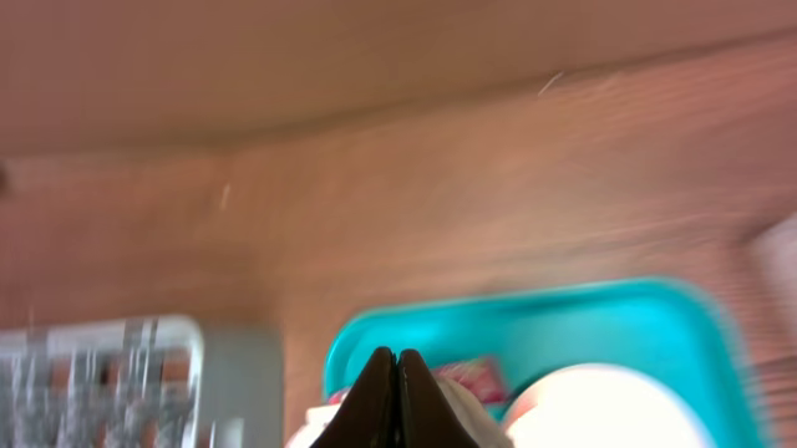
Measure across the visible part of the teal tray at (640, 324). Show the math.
True size ≈ 28.3 cm
Edges: (354, 319), (738, 369)
Size in the image = √((738 - 354)² + (369 - 319)²) = 387 px
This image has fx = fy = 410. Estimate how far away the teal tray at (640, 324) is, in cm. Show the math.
Depth = focal length · true size / size in the image = 410 · 28.3 / 387 = 30.0 cm
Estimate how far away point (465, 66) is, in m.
0.363
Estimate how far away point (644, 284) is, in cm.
30.9
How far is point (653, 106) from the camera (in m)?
0.355
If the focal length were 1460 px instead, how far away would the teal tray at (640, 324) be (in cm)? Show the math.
Depth = focal length · true size / size in the image = 1460 · 28.3 / 387 = 106.8 cm
